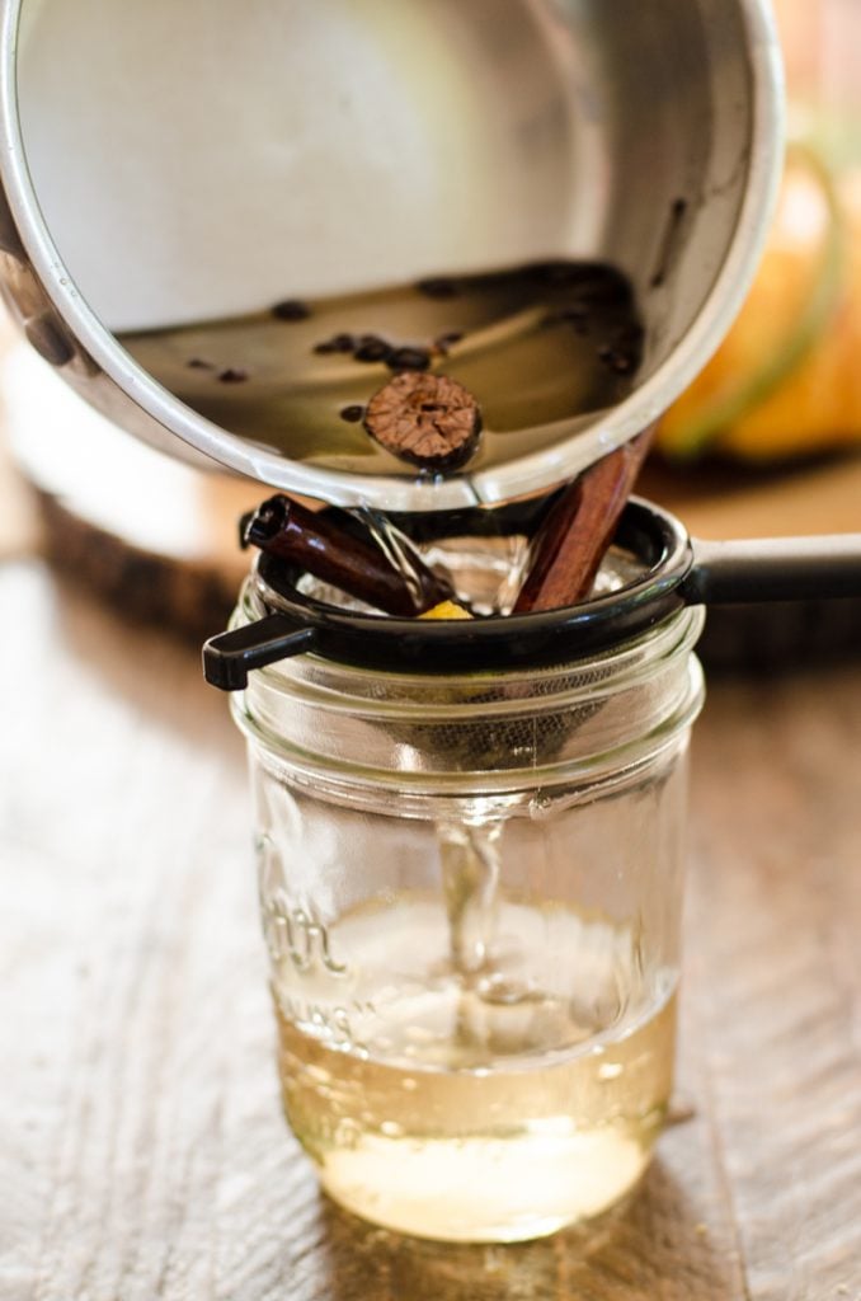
what is distance of the jar with embossed lettering located at [473, 898] to the camera
A: 32 cm
B: 47 cm

B

What's the biggest dimension of the jar with embossed lettering located at [473, 898]?
A: 23 cm
B: 13 cm

B

Give me the width of the jar with embossed lettering located at [473, 898], please.
A: 4 cm
B: 15 cm
C: 2 cm
D: 8 cm

D

